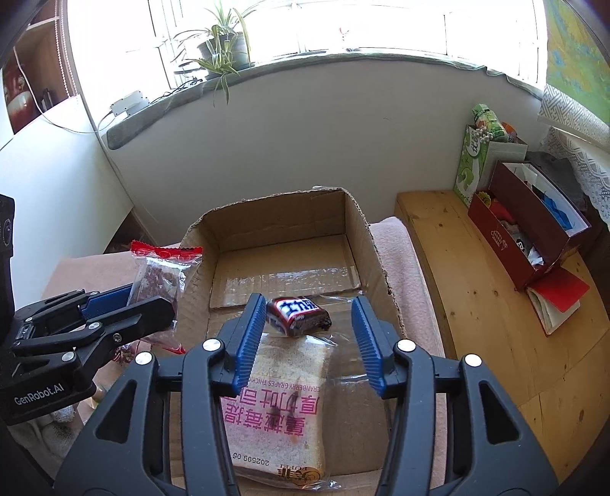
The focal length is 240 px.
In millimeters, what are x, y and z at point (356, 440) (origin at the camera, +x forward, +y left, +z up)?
(121, -36, -143)

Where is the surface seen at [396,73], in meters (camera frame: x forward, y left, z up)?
(0.445, -0.225, 0.419)

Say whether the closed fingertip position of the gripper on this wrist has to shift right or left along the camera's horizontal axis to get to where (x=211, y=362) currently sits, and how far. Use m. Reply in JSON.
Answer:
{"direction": "left", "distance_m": 0.034}

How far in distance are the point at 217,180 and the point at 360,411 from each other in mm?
689

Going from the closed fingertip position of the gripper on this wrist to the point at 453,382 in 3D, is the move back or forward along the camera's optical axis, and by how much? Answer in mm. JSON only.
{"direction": "back", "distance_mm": 70}

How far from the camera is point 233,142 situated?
0.584m

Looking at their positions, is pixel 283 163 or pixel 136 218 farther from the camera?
pixel 136 218

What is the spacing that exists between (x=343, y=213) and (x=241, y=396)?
0.645 feet

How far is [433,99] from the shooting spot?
1.578 feet

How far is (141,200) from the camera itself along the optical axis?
70.5 centimetres

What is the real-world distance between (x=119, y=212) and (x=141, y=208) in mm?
93

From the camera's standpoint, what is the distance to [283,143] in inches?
23.42

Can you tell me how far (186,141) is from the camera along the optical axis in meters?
0.567

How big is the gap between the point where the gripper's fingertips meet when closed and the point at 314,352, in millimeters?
45

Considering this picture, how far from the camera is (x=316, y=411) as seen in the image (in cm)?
11.7

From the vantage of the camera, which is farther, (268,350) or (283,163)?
(283,163)

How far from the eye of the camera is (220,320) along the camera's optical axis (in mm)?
212

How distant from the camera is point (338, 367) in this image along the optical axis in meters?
0.166

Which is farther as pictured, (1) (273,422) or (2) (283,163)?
(2) (283,163)

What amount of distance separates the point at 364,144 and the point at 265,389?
622 millimetres

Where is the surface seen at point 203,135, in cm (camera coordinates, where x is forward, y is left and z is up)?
(56.1, 28.7, 29.2)

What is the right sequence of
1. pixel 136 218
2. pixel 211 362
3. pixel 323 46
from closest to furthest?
pixel 211 362 → pixel 136 218 → pixel 323 46

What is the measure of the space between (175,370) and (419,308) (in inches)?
7.53

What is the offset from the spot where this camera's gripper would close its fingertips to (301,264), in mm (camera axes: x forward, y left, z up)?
(119, 6, 12)

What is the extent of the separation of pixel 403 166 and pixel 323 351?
0.645 m

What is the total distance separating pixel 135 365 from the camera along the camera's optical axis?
0.189 feet

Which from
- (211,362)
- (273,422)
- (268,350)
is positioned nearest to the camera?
(211,362)
